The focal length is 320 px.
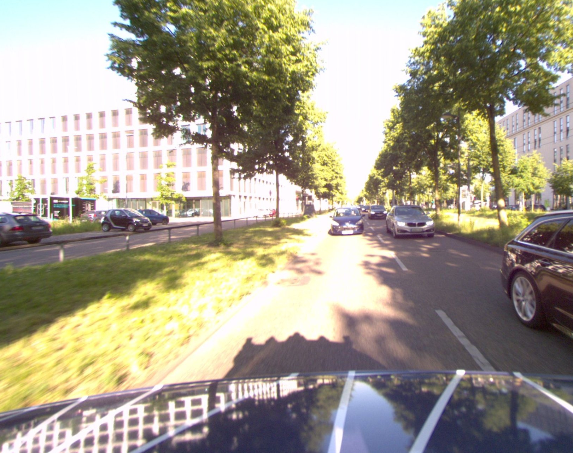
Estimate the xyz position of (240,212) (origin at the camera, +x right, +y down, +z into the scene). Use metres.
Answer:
(-6.24, -2.17, 51.29)

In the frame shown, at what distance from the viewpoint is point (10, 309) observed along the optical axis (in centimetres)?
603

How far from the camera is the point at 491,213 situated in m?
30.9

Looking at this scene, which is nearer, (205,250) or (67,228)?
(205,250)

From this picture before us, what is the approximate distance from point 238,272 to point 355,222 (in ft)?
33.4

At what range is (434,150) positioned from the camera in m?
20.5

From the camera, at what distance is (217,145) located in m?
13.1

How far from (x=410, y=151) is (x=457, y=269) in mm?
14296

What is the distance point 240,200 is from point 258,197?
34.5ft

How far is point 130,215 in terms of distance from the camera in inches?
961

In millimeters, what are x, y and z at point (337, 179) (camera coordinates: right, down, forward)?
(8830, -7699, 51506)

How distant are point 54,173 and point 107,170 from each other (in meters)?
11.6

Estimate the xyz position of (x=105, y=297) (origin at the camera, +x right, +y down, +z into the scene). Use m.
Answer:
(-3.00, 1.21, 6.46)

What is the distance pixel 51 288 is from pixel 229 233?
11.5 m

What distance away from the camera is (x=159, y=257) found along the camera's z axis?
10.8 metres

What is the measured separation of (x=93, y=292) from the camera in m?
6.93

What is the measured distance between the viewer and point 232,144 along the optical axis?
42.7 feet

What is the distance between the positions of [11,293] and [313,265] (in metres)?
6.16

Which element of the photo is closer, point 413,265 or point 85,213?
point 413,265

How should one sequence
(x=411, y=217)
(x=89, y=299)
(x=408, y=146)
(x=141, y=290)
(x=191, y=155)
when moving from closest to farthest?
1. (x=89, y=299)
2. (x=141, y=290)
3. (x=411, y=217)
4. (x=408, y=146)
5. (x=191, y=155)

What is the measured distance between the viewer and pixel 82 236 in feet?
69.7

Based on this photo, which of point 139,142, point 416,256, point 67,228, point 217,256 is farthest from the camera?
point 139,142

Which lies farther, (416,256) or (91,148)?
(91,148)
